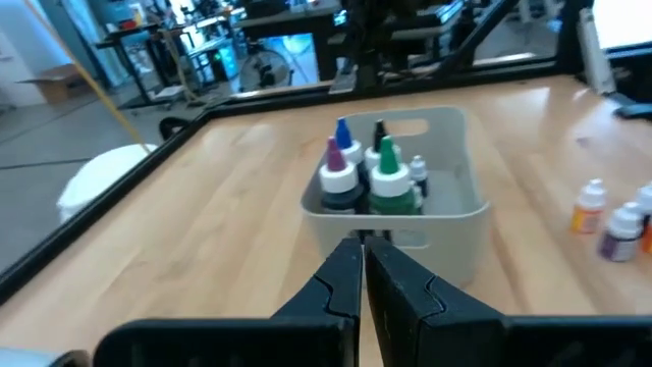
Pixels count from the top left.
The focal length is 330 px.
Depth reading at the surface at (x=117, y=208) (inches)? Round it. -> 19
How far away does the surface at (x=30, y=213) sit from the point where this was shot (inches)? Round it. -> 84
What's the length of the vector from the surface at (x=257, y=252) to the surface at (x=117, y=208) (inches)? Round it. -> 11
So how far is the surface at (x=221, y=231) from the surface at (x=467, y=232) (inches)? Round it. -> 11
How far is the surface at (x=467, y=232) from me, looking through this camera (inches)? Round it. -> 9
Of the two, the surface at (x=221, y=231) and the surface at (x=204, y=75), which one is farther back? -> surface at (x=204, y=75)
